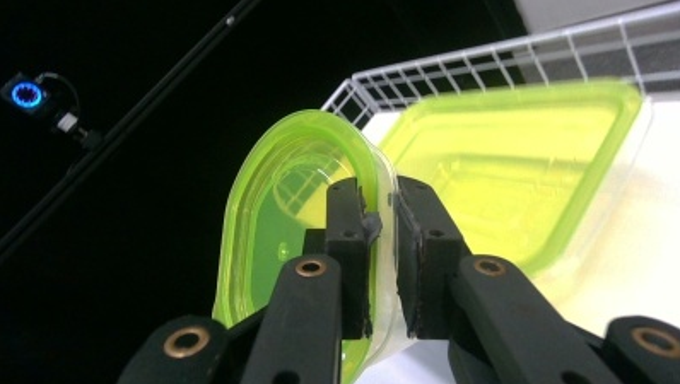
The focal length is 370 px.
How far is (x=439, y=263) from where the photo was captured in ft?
0.265

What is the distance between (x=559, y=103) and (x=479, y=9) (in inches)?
58.09

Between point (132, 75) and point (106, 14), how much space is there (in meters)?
0.160

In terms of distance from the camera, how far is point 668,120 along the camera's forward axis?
186mm

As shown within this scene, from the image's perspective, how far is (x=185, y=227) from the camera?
115.3 cm

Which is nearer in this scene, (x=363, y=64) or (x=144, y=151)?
(x=144, y=151)

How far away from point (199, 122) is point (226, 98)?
111mm

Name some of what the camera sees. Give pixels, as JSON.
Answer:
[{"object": "square green container", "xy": [515, 162]}, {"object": "round green container", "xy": [275, 207]}]

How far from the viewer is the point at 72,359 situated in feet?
3.526

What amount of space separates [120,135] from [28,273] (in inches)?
16.90

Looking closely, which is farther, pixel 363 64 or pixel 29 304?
pixel 363 64

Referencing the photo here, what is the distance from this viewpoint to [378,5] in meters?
1.349

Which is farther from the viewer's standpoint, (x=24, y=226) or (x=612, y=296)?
(x=24, y=226)

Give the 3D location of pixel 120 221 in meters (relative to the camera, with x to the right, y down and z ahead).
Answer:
(-0.623, 0.082, 1.059)

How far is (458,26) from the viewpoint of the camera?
1482mm

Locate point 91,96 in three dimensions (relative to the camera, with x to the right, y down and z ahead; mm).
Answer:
(-663, -256, 990)

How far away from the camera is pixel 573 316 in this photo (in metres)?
0.159

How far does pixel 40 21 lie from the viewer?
0.908 meters
